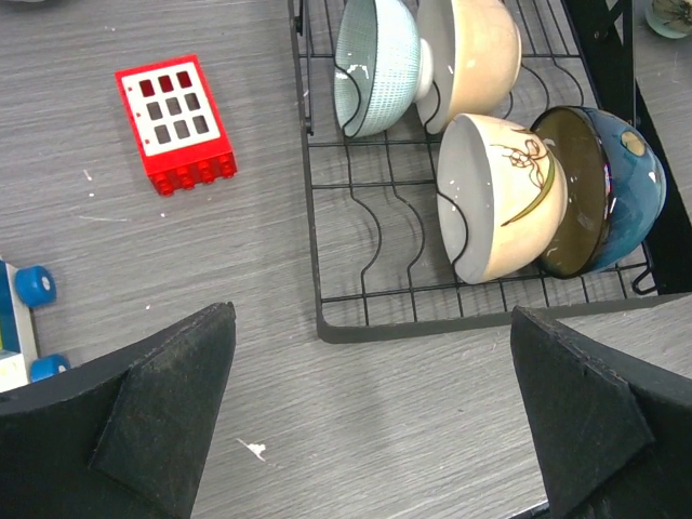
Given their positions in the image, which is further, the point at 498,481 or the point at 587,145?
the point at 498,481

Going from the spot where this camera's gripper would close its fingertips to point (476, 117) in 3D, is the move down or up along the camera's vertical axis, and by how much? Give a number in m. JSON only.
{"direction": "up", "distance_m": 0.110}

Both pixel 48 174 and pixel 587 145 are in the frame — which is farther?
pixel 48 174

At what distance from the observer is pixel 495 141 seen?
27.3 centimetres

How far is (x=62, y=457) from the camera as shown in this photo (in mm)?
72

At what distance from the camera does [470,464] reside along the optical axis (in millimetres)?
327

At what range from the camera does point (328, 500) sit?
1.027ft

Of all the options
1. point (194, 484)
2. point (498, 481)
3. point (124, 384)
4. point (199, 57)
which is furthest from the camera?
point (199, 57)

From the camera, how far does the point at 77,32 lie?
0.418m

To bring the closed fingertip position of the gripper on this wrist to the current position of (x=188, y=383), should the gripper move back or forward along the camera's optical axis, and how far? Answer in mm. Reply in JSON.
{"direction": "back", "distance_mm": 32}

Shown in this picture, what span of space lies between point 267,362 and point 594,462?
27.3 cm

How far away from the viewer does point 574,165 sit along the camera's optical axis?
286mm

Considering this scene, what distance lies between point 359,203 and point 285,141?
8.7 centimetres

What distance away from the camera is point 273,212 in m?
0.379

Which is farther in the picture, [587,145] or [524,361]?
[587,145]

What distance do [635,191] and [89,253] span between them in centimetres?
37.4

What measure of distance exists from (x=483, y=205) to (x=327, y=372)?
16.2 centimetres

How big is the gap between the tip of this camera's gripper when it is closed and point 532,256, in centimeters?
18.5

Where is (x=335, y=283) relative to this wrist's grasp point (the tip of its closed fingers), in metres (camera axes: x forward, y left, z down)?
(0.215, 0.016, 0.000)

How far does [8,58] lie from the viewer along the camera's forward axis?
40.3cm

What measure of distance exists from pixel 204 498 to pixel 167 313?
0.422 ft

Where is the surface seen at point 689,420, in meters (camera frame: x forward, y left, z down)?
(0.062, -0.049, 0.023)

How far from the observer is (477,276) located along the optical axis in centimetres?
30.1

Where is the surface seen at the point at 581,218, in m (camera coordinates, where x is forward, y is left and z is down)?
(0.286, -0.149, -0.026)

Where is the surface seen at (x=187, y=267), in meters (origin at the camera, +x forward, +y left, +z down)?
(0.358, 0.118, 0.006)

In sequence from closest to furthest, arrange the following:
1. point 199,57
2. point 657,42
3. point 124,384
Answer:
point 124,384, point 199,57, point 657,42

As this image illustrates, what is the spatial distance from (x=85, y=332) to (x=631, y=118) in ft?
1.492
